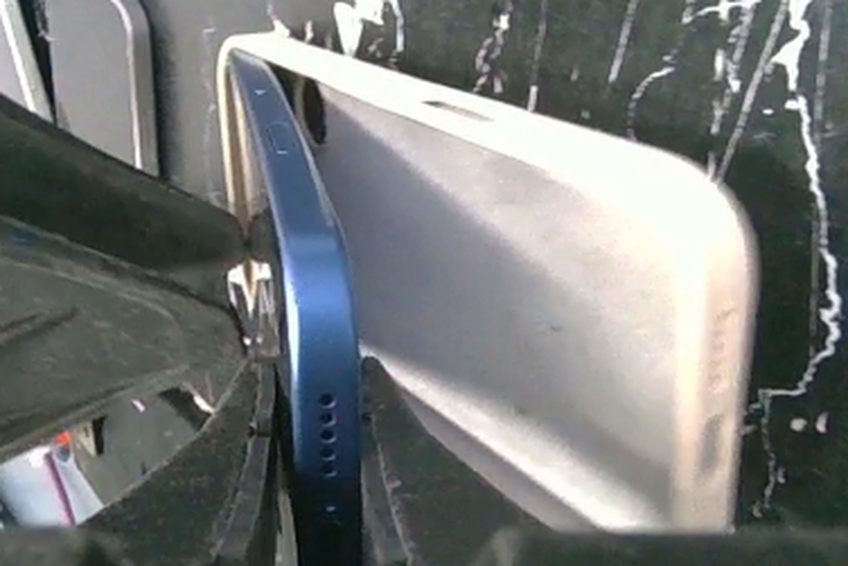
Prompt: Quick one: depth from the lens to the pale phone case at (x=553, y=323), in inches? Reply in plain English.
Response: Around 6.2 in.

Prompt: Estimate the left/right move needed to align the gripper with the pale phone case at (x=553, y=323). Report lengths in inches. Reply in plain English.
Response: That's 1.6 in to the right.

